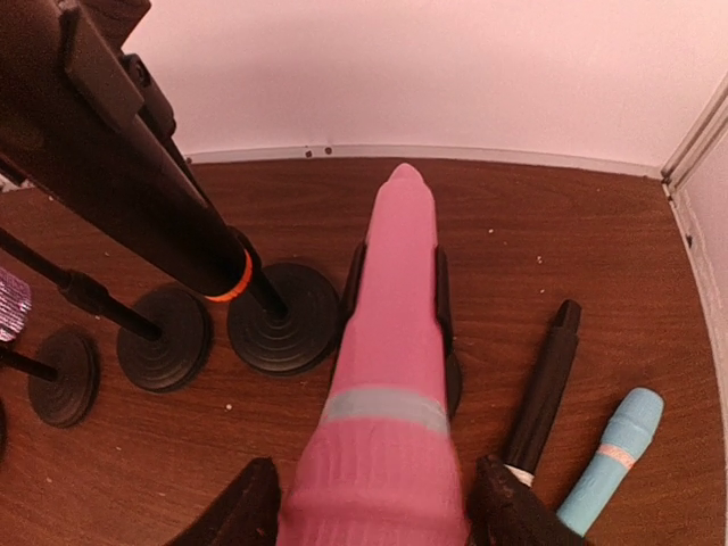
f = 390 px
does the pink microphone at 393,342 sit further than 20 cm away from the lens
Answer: no
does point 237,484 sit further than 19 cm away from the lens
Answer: no
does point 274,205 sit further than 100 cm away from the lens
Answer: no
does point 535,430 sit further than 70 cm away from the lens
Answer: no
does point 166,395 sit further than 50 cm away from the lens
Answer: no
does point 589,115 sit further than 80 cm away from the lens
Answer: no
